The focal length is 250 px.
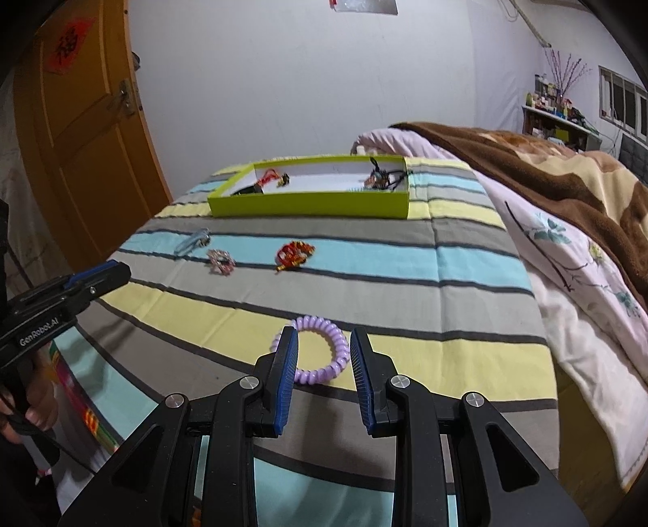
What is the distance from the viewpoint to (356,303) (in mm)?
192

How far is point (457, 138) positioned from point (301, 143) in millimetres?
935

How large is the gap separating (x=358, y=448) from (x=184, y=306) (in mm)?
194

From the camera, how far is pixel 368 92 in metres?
1.142

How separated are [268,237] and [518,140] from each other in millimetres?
1000

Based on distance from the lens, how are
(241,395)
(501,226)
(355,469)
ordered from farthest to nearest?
(501,226) > (355,469) > (241,395)

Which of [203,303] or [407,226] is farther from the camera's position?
[407,226]

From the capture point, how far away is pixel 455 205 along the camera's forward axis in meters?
0.278

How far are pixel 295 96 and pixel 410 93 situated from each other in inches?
27.92

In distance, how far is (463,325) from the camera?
15.8cm

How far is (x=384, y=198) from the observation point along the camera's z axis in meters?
0.263

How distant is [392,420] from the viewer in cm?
6.5

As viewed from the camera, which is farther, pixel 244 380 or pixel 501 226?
pixel 501 226

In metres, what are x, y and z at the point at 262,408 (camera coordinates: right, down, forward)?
(-0.019, 0.044, 0.071)

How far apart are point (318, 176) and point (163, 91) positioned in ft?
4.084

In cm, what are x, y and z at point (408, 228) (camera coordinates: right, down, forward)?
(9.3, -4.8, 25.8)

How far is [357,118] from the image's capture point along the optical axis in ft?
4.044

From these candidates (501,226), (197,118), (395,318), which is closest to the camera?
(395,318)

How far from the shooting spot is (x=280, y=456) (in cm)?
11.0

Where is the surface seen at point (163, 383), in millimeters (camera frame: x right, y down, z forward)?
(-122, 85, 149)

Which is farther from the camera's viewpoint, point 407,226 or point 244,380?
point 407,226

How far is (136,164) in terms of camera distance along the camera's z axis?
0.809 metres

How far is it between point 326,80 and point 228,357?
1419 mm
